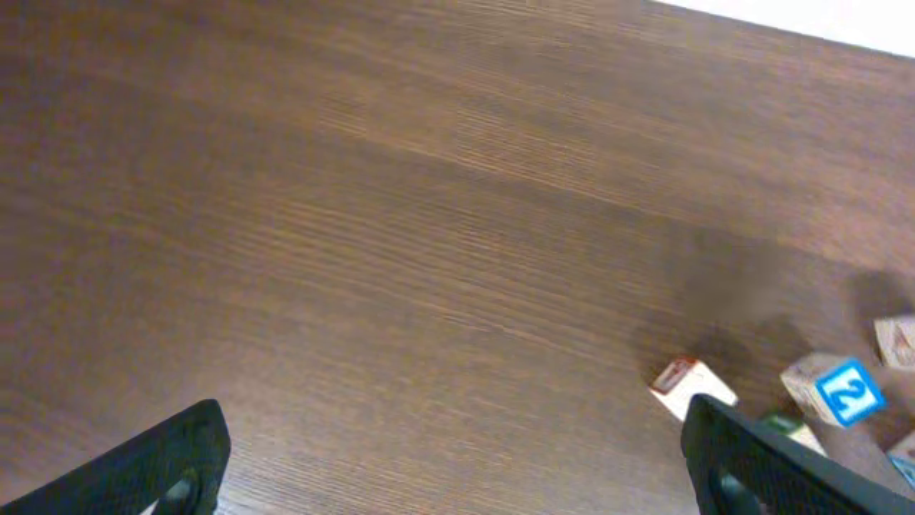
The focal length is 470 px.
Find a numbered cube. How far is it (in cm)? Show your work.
Pixel: (831, 385)
Opposite edges: (803, 408), (864, 368)
Apparent size = sqrt((864 - 803)^2 + (408 - 368)^2) = 73 px
Real size: about 4.1 cm
Depth = focal length * real size / apparent size = 470 * 4.1 / 73 = 26.4 cm
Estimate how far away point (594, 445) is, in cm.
29.8
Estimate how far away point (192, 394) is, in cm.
31.1
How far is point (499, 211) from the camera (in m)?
0.316
